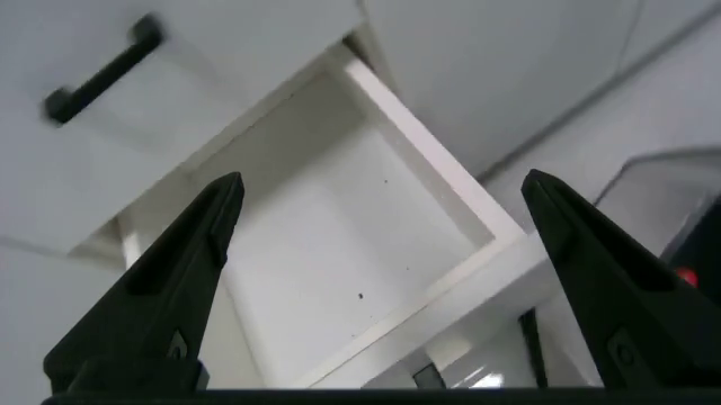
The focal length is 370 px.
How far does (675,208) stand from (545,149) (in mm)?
330

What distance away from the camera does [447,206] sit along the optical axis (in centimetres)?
39.0

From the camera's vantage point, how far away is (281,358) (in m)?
0.43

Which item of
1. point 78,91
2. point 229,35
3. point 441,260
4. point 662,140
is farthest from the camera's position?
point 662,140

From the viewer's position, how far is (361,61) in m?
0.38

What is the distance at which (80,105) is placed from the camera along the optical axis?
264mm

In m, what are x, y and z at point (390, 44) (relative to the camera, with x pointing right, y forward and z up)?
(0.033, 0.382, 0.171)

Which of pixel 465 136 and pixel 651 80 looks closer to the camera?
pixel 465 136

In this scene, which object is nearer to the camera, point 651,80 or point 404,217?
point 404,217

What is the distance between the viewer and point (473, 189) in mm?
295

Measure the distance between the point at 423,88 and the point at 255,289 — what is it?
33.1cm

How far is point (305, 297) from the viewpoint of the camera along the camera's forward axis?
451mm

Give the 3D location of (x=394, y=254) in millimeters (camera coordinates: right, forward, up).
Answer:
(42, 434, -53)

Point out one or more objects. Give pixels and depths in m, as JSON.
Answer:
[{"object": "drawer", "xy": [338, 259], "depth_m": 0.455}]

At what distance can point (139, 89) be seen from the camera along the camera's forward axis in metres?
0.29

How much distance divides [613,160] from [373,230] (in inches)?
22.00

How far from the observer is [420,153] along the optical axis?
0.33 m

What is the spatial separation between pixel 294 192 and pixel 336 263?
0.405 feet
